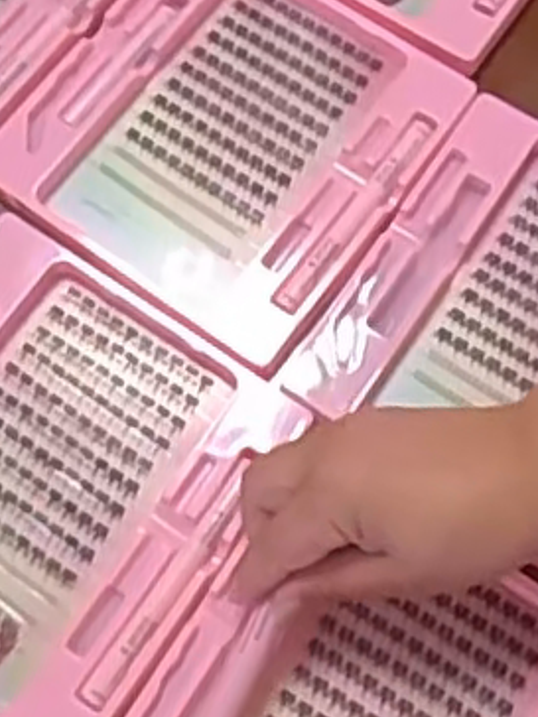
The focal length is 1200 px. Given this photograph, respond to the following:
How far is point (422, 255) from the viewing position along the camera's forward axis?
1.948ft

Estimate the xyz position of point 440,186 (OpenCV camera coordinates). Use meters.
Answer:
(0.087, -0.087, 0.604)

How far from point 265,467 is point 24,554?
134 millimetres

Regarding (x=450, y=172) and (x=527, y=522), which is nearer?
(x=527, y=522)

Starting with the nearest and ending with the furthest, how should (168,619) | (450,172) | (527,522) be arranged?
(527,522) → (168,619) → (450,172)

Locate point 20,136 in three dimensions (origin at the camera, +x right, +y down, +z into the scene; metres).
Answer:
(-0.130, -0.116, 0.619)

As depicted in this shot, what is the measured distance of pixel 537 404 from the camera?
0.458m

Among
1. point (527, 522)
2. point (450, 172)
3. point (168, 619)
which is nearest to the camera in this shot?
point (527, 522)

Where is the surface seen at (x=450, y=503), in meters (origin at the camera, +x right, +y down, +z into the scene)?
(0.067, 0.053, 0.449)

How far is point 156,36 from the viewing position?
0.638m

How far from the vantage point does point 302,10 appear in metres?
0.649

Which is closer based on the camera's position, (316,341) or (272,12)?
(316,341)

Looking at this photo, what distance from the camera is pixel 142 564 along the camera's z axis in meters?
0.555

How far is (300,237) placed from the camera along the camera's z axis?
60.2 centimetres

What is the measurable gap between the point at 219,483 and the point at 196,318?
83mm

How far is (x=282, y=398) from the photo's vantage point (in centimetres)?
57.1

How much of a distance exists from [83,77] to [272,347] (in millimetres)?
183

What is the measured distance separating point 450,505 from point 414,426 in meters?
0.041

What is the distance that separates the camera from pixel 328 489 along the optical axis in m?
0.465

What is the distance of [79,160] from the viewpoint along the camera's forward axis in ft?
2.033

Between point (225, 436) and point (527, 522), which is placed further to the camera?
point (225, 436)

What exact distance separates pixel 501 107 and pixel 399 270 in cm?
10.6

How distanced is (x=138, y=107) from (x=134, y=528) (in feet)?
0.740
